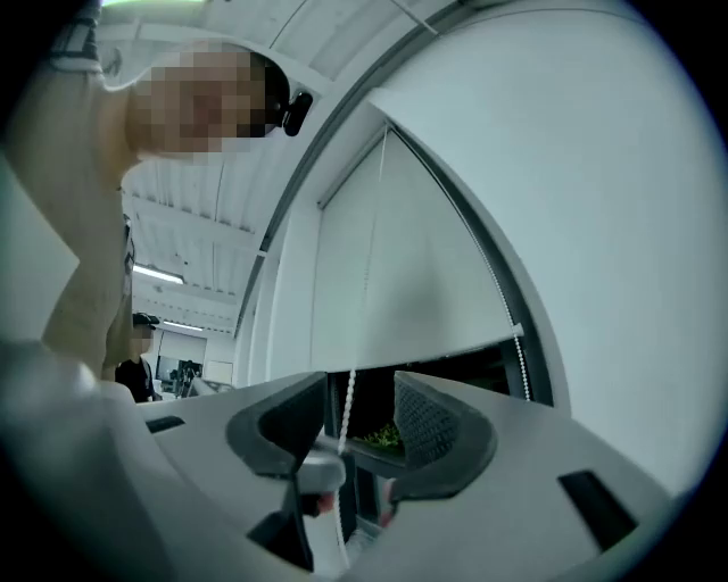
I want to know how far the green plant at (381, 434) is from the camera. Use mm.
740 millimeters

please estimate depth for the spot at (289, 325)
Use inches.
28.8 inches

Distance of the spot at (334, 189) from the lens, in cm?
110.2 centimeters

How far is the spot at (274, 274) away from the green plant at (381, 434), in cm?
172.2 centimeters

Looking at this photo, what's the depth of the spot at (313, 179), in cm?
107.5 centimeters

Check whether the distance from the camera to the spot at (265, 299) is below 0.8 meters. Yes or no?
no

